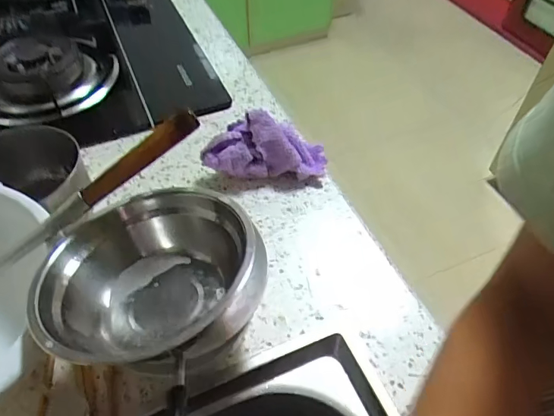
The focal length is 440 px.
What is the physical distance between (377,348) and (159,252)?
236 mm

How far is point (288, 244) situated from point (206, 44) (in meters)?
0.471

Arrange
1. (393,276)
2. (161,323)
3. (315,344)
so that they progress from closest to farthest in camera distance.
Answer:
(161,323) → (315,344) → (393,276)

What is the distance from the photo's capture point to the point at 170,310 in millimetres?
376

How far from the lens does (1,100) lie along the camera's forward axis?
27.38 inches

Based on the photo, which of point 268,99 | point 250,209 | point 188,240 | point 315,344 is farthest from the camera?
point 268,99

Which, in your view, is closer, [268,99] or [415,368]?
[415,368]

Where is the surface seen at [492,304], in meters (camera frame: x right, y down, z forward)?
(0.147, 0.066, 0.303)

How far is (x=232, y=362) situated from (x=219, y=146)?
262 mm

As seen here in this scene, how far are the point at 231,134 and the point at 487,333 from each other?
14.73 inches

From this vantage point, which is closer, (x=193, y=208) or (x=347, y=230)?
(x=193, y=208)

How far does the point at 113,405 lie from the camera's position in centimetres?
40.4

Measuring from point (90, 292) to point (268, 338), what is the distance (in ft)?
0.590

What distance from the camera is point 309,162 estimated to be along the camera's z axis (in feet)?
1.924

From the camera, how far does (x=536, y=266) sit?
294 millimetres

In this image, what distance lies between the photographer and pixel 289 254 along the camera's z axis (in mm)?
523

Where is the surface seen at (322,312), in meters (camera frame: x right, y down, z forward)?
(0.049, 0.111, 0.475)

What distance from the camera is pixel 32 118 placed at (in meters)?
0.658

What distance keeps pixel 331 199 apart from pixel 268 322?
18.6cm

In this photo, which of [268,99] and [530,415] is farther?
[268,99]

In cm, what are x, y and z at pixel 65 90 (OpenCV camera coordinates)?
(-33.4, -18.5, 70.3)

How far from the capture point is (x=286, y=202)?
0.570m

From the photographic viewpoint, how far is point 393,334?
1.508 feet
